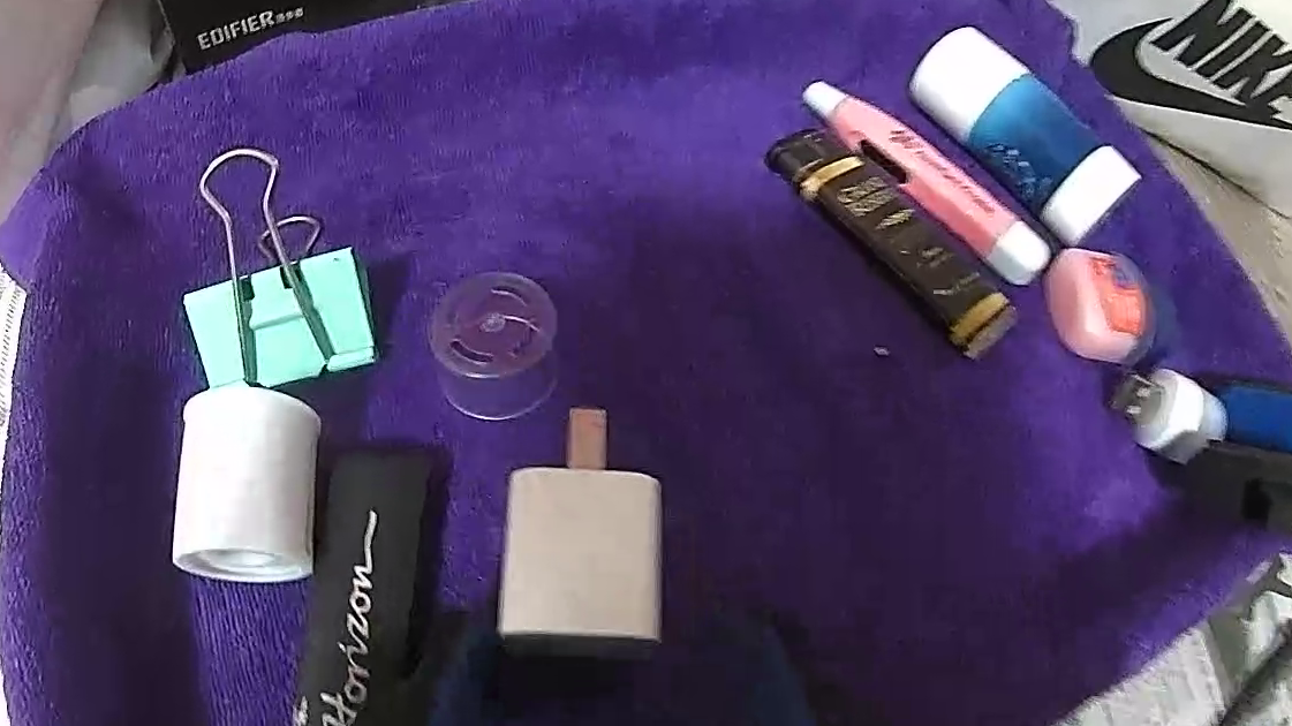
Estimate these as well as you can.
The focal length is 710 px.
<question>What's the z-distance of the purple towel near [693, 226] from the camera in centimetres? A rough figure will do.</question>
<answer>18 cm</answer>
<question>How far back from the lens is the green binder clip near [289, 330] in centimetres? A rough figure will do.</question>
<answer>14 cm</answer>
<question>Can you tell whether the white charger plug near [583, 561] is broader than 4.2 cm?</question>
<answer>nope</answer>
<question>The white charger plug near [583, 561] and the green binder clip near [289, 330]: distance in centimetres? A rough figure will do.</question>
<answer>9 cm</answer>
